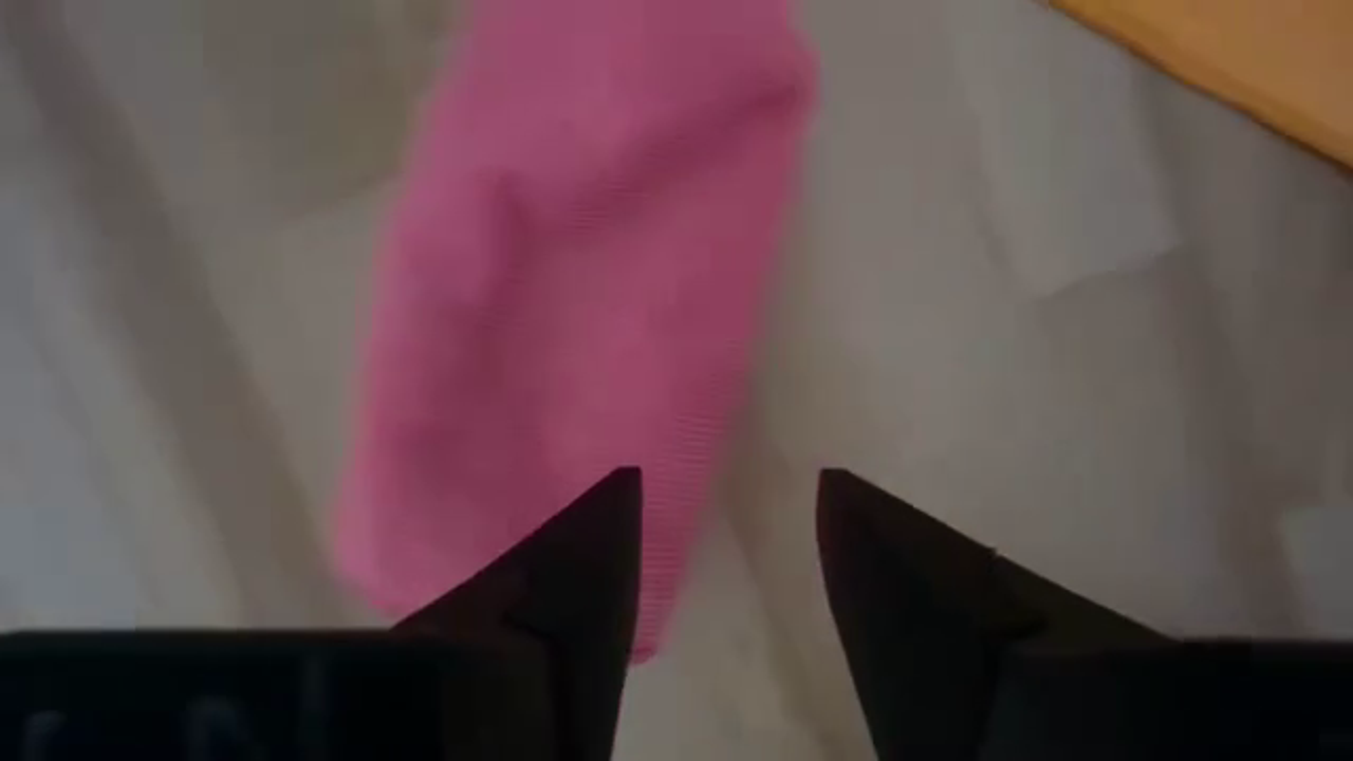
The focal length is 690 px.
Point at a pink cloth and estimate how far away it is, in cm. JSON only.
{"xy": [599, 182], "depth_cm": 17.0}
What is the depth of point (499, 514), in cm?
17.3
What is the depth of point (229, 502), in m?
0.185
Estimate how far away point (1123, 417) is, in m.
0.182
